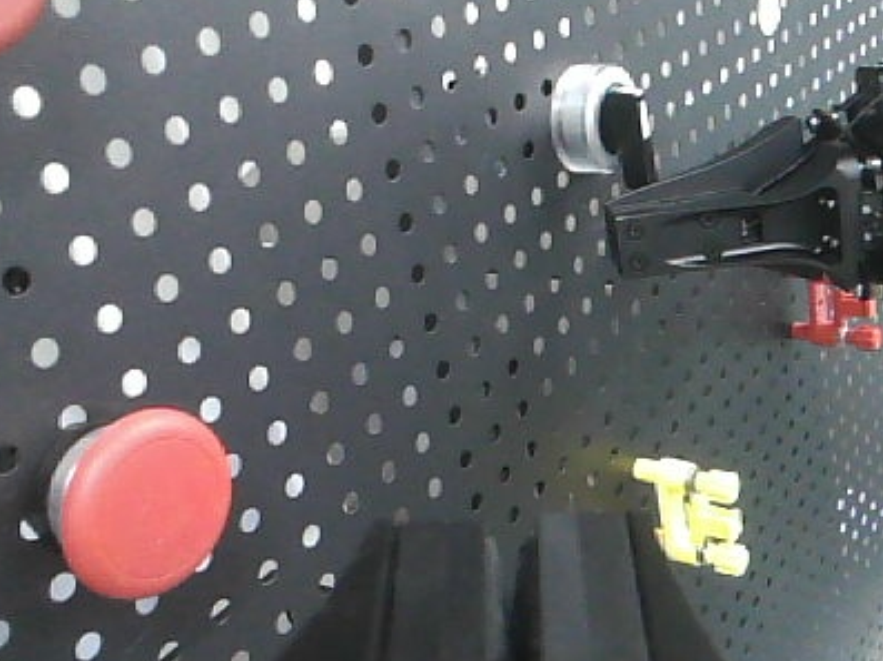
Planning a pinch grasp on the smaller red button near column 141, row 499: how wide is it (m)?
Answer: I'd put it at 0.041m.
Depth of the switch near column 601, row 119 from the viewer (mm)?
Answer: Somewhere near 360mm.
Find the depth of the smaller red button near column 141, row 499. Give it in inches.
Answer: The depth is 9.1in.
